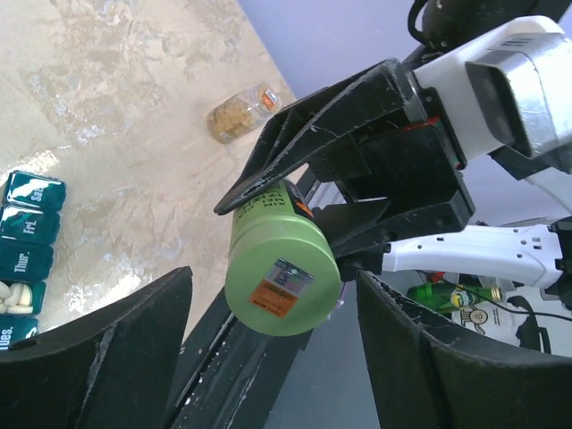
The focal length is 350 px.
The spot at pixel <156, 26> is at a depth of 444 millimetres.
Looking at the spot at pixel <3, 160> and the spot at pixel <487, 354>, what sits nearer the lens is the spot at pixel <487, 354>.
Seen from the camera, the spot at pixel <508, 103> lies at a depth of 136 millimetres.
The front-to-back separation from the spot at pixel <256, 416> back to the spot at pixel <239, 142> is 94 millimetres.
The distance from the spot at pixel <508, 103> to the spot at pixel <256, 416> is 421 millimetres.
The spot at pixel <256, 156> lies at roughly 220 millimetres from the camera.
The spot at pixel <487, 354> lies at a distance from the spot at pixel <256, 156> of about 179 millimetres.
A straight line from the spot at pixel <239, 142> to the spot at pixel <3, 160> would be 284 millimetres long.
